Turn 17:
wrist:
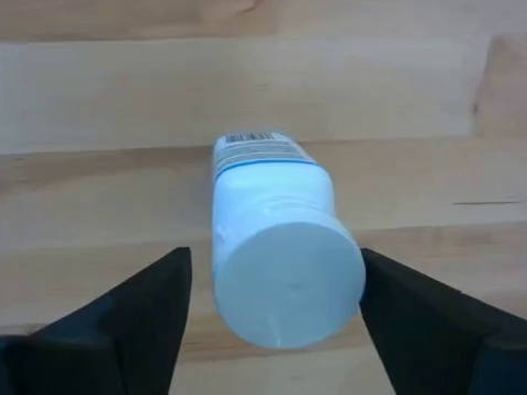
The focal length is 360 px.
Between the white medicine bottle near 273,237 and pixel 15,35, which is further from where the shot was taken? That would be pixel 15,35.
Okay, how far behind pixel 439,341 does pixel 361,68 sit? Pixel 361,68 sits 3.4 inches further back.
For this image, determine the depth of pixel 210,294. Roughly 7.3 inches from the viewpoint.
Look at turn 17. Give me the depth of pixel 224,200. Looks like 3.9 inches.
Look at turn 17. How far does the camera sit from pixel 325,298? I'd say 3.6 inches.
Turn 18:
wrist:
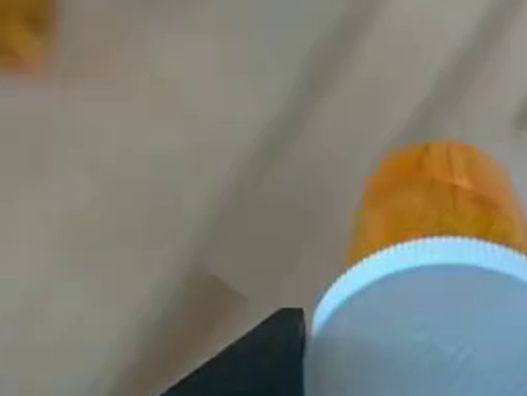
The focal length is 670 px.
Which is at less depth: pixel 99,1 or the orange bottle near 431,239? The orange bottle near 431,239 is closest.
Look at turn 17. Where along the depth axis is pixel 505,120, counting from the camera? Close to 6.9 inches.
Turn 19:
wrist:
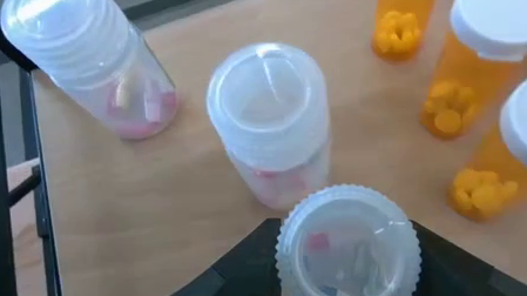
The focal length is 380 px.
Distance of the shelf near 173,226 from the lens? Around 5.9 inches.
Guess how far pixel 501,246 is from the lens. 5.0 inches, roughly.
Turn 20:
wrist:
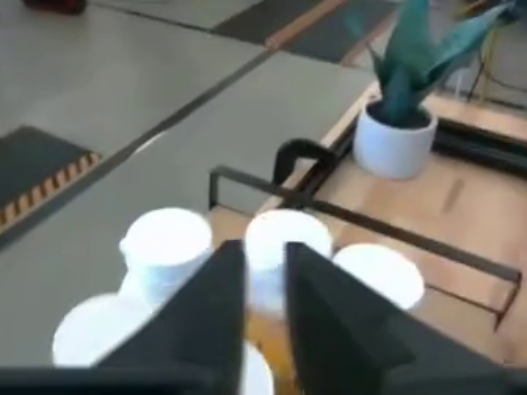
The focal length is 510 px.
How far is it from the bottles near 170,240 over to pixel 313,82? Roughly 103.8 inches in a straight line.
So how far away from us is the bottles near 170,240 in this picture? Depth: 9.0 inches.
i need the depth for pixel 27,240 66.7 inches from the camera.
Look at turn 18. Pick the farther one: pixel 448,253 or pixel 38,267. Pixel 38,267 is farther.
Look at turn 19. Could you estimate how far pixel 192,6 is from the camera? Around 61.5 inches.
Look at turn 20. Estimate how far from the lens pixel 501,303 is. 20.5 inches from the camera.
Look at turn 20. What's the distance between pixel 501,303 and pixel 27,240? The distance is about 61.9 inches.
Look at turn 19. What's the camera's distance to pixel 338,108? The camera is 6.3 inches from pixel 338,108.
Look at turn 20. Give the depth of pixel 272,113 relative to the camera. Pixel 272,113 sits about 97.4 inches away.
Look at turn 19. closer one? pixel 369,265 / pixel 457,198 Pixel 369,265, I think.
